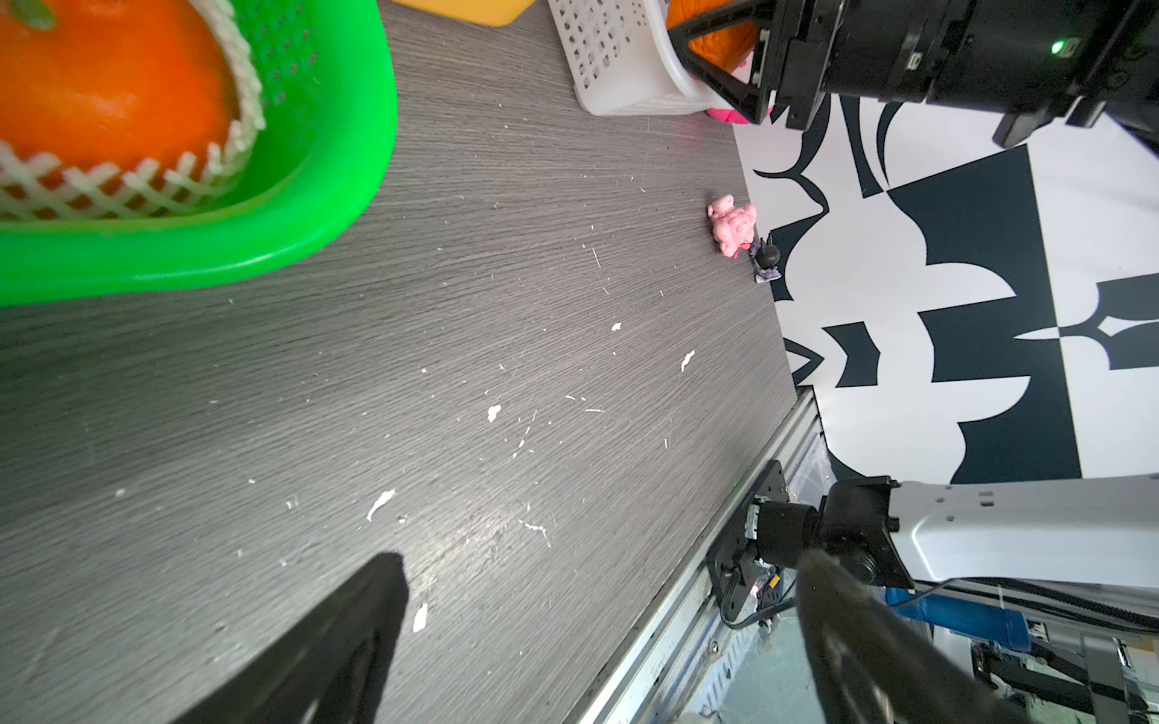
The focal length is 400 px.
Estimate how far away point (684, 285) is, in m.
0.45
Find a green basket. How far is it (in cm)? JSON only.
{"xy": [316, 169], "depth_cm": 11.5}
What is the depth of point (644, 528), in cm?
34.3
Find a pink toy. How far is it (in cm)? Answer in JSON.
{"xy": [734, 222], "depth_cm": 48.1}
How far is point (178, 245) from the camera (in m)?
0.09
